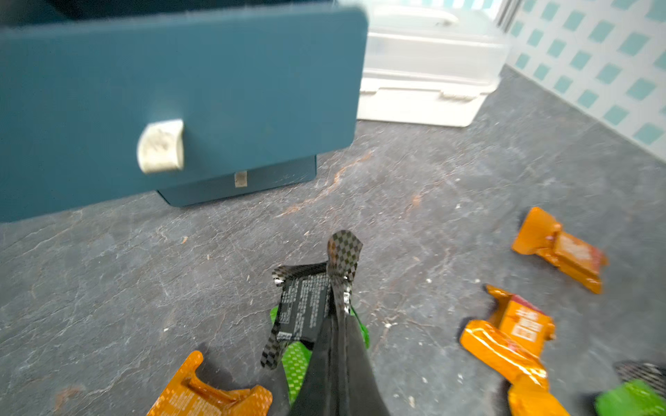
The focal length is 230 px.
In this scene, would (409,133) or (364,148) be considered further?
(409,133)

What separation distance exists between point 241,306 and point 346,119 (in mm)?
199

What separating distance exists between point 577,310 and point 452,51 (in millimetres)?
319

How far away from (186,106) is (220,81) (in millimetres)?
18

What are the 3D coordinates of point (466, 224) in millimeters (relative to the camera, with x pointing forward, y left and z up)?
(292, -163, -26)

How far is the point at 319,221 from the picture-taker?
0.289 m

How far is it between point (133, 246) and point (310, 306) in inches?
10.54

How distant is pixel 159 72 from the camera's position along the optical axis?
0.086 meters

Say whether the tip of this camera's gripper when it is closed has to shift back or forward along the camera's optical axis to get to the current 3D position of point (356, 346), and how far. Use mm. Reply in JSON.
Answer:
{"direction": "back", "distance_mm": 20}

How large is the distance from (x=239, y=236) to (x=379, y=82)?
0.282m

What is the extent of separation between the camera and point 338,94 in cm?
11.4

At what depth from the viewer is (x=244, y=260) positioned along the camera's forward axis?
25.7cm

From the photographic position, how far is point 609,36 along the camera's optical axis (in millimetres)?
454

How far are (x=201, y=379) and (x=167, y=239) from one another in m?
0.150

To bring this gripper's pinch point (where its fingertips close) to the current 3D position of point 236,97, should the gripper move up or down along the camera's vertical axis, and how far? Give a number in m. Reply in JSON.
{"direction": "up", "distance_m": 0.092}

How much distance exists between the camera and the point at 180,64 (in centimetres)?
8.6

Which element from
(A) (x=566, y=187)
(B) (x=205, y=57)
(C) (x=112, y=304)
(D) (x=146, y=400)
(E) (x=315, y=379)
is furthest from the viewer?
(A) (x=566, y=187)

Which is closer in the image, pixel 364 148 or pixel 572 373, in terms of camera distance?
pixel 572 373

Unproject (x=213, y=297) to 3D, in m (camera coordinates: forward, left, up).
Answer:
(0.234, 0.123, -0.090)

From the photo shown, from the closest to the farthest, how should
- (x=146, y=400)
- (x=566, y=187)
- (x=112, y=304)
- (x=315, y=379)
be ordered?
(x=315, y=379), (x=146, y=400), (x=112, y=304), (x=566, y=187)

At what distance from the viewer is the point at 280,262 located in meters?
0.257

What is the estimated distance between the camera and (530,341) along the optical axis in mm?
200

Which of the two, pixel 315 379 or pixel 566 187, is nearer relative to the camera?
pixel 315 379

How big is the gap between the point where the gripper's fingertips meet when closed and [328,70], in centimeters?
10.6

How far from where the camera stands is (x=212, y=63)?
0.291ft

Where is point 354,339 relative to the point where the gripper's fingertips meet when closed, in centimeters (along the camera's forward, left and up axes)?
(-1.7, -0.6, 0.7)

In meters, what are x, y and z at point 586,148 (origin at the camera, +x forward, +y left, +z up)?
(0.389, -0.419, 0.084)
